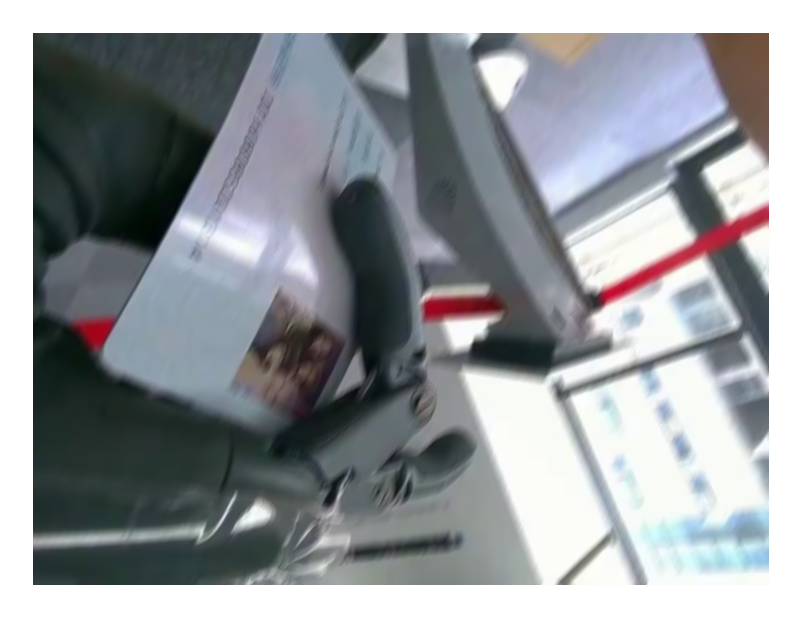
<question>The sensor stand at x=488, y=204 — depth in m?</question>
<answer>1.25</answer>
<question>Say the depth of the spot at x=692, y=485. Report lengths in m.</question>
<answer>3.37</answer>
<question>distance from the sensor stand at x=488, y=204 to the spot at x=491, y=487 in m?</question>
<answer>2.33</answer>
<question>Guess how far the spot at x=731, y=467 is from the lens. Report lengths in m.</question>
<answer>3.21</answer>
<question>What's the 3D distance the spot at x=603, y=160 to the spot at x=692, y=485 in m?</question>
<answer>2.26</answer>
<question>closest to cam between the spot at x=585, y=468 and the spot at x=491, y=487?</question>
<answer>spot at x=491, y=487</answer>
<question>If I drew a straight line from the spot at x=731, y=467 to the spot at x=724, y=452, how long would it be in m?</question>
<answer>0.10</answer>
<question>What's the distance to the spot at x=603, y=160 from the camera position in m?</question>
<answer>3.08</answer>
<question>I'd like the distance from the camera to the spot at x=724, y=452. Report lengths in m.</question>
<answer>3.24</answer>
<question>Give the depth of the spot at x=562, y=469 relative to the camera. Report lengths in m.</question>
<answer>3.51</answer>
